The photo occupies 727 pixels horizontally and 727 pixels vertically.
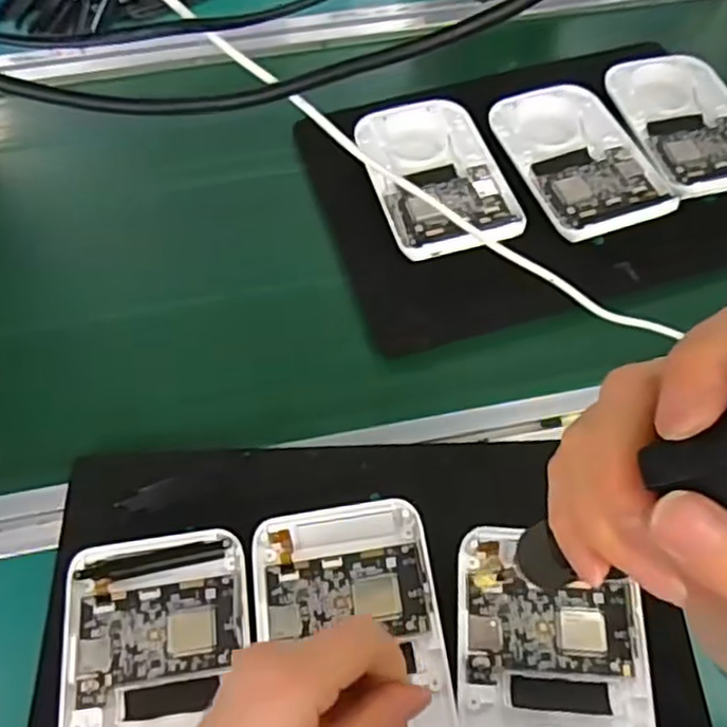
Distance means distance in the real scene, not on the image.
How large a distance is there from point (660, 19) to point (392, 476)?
55.5 centimetres

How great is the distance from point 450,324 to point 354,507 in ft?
0.524

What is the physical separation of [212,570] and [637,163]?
0.432 meters

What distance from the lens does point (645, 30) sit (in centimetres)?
70.3

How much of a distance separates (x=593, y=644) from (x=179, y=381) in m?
0.280

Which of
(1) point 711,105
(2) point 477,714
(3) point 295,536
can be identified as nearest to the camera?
(2) point 477,714

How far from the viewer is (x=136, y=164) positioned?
42.97 inches

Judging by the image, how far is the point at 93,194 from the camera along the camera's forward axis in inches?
41.31

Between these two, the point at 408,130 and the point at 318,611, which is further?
the point at 408,130

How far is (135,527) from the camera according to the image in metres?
0.420

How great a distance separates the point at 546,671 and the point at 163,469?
24.6 centimetres

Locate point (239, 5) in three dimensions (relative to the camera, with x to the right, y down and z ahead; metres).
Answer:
(-0.129, -0.371, 0.746)

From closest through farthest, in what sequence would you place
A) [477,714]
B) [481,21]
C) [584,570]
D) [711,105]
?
[584,570], [481,21], [477,714], [711,105]

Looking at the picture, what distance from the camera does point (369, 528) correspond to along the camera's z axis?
407 mm

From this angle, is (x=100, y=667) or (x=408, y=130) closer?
(x=100, y=667)

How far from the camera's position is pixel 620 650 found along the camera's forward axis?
0.375 meters

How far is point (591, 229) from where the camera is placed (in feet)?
1.699

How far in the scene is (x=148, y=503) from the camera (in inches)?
16.90

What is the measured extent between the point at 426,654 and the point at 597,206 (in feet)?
1.132

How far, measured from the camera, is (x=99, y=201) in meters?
1.026

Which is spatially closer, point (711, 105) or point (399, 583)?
point (399, 583)

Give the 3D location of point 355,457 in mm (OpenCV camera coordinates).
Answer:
(-5, 58, 447)

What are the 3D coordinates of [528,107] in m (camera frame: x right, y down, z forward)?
(0.136, -0.211, 0.593)
